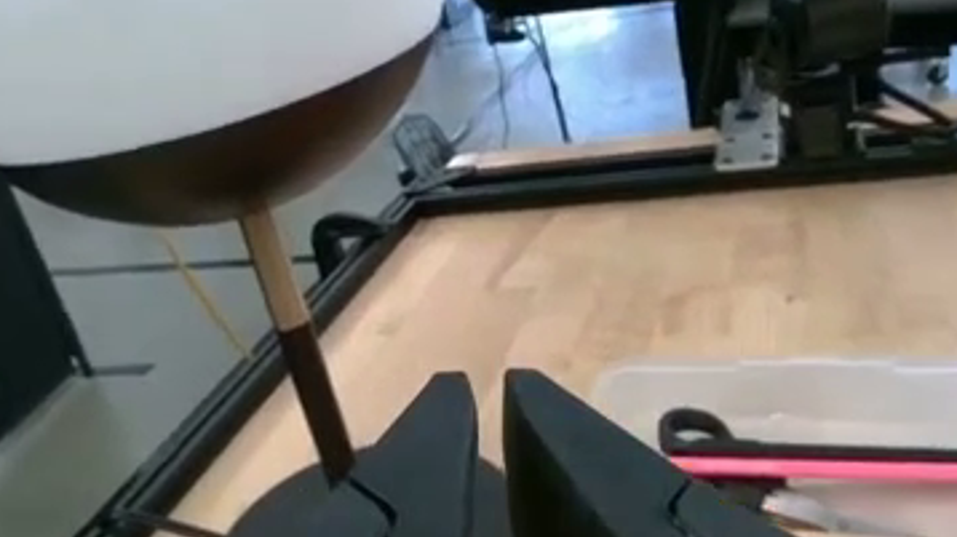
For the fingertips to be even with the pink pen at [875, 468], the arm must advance 226 millimeters.
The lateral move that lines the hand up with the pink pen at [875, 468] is 198 millimeters right.
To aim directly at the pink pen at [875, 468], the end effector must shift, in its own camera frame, down.
